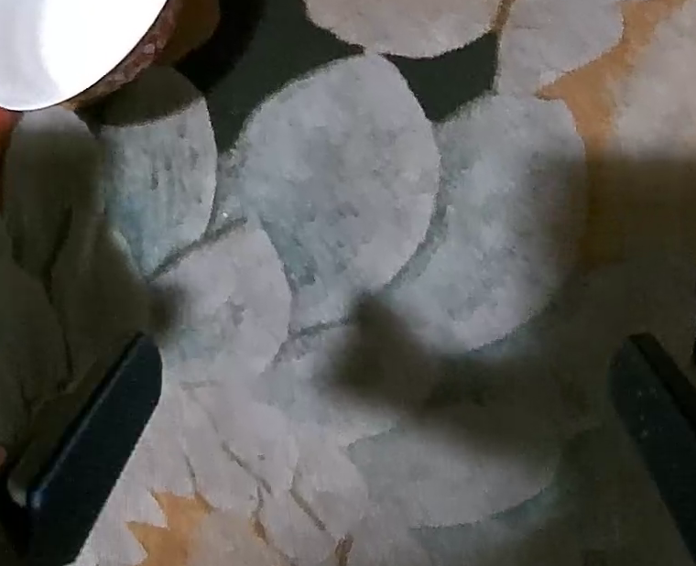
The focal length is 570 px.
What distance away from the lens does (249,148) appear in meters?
0.211

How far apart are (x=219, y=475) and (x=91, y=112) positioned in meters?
0.164

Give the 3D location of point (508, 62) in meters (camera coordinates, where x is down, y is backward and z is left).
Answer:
(-0.082, -0.195, -0.061)

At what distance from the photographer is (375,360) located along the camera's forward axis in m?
0.200

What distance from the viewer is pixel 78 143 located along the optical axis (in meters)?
0.226

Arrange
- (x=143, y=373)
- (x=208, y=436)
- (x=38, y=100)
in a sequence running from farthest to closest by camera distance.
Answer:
(x=208, y=436) → (x=38, y=100) → (x=143, y=373)

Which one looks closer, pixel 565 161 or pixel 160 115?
pixel 565 161

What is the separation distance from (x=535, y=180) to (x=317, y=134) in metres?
0.083

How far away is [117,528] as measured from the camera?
0.710 ft

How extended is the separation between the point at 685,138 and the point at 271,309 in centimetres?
17.1

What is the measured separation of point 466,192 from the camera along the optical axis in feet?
0.645

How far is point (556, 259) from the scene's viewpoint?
19.0cm

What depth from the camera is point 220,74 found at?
0.215 meters

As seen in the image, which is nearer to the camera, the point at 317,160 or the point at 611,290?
the point at 611,290

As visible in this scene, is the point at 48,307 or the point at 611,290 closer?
the point at 611,290

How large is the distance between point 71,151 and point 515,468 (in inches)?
8.83

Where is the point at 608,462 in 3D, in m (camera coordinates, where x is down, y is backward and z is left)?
(0.069, -0.184, -0.093)

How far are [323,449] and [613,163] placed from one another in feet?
0.491

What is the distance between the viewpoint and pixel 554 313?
0.623ft

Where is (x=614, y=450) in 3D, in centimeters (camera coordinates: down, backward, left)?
(6.5, -18.4, -9.5)

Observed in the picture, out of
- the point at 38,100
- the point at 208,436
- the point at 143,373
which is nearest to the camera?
the point at 143,373

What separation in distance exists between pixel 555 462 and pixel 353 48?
0.573ft

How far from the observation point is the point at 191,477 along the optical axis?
211mm
